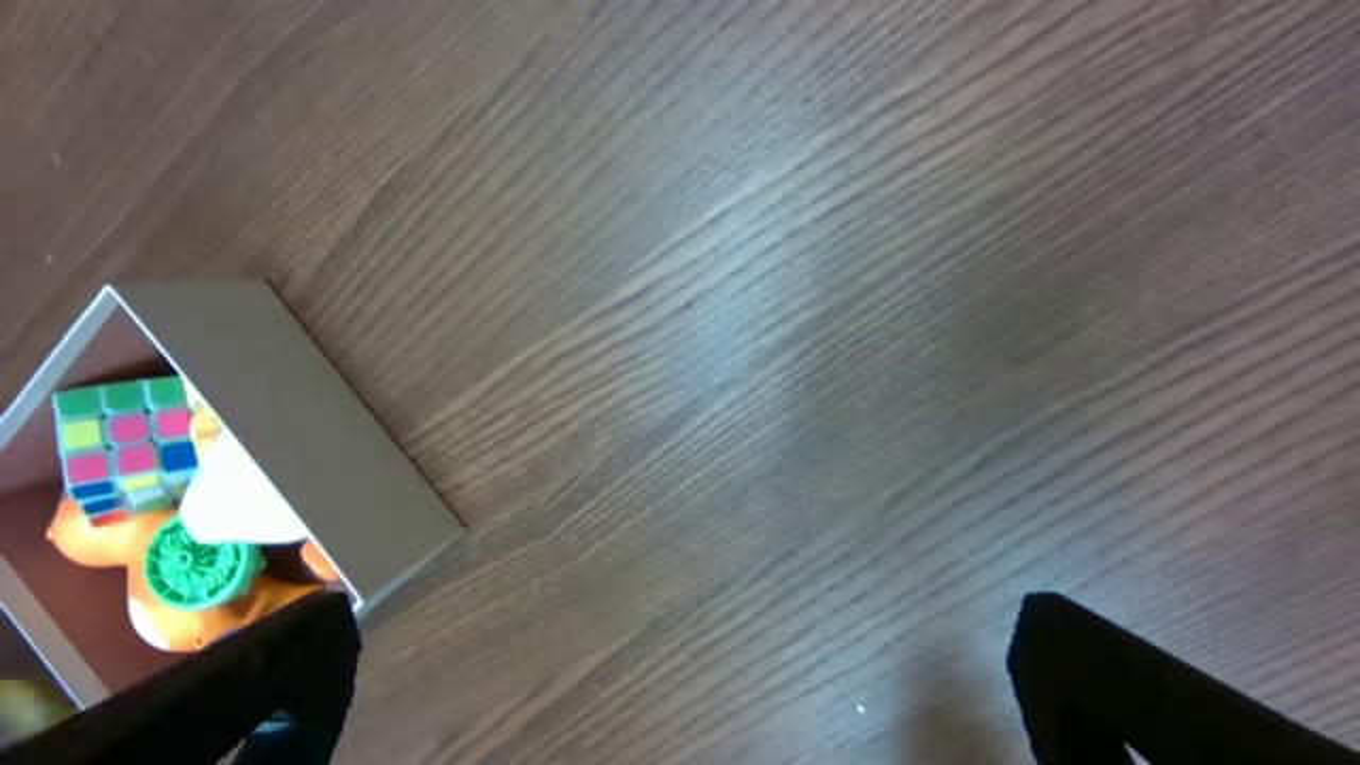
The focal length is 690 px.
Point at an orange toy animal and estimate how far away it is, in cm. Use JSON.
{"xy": [177, 630], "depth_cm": 37.9}
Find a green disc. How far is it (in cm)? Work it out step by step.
Location: (200, 574)
Endpoints: (147, 553), (248, 588)
Apparent size = √((248 - 147)² + (588 - 553)²) = 107 px
Real size ≈ 5.4 cm
Distance from the camera = focal length · real size / apparent size = 690 · 5.4 / 107 = 34.8 cm
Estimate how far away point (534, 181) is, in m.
0.354
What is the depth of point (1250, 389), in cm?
29.6
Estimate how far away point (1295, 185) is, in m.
0.280
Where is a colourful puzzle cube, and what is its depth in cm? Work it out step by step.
Location: (130, 460)
Endpoints: (118, 382), (136, 511)
Apparent size = √((136 - 118)² + (511 - 382)²) = 130 px
Real size ≈ 7.0 cm
Distance from the camera = focal length · real size / apparent size = 690 · 7.0 / 130 = 37.2 cm
